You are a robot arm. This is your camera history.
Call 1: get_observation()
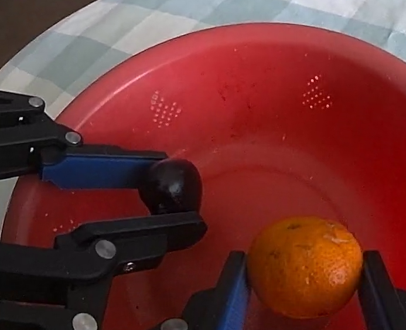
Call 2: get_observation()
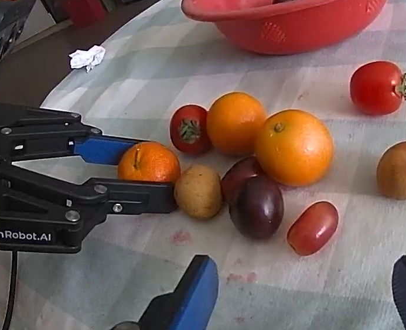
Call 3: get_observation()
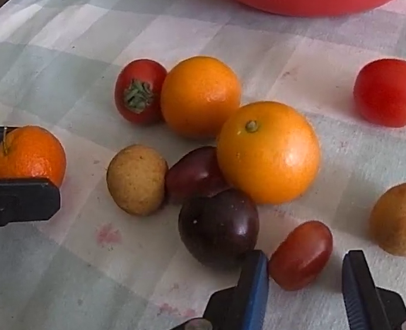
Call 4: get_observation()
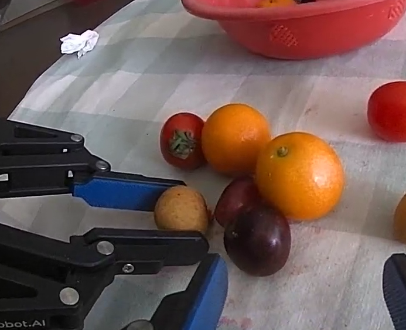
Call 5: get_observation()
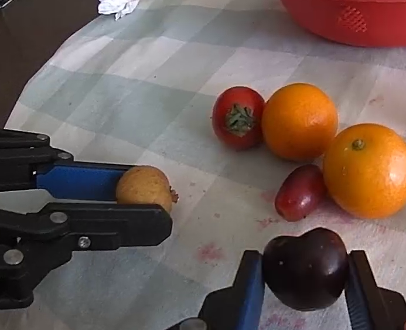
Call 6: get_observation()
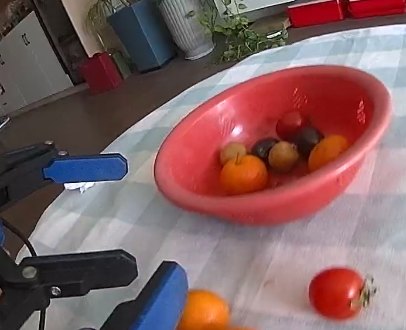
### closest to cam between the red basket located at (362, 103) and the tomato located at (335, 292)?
The tomato

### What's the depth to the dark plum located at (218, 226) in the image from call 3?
11.9 cm

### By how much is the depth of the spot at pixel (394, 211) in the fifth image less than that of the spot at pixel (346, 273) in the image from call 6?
5.4 cm

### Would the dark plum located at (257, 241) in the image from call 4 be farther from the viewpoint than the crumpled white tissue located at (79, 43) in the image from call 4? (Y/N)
N

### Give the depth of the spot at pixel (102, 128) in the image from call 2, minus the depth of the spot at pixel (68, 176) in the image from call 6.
8.5 cm

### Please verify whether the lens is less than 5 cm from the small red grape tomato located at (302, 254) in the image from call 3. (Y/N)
N

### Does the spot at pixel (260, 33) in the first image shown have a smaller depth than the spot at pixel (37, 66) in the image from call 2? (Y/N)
Y

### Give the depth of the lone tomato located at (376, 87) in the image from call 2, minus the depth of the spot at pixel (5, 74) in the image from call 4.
-225.0 cm

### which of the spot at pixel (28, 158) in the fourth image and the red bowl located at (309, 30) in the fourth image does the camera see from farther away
The red bowl located at (309, 30) in the fourth image

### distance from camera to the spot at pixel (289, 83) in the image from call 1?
17.3 cm

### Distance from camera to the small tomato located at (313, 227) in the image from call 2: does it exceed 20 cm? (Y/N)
N

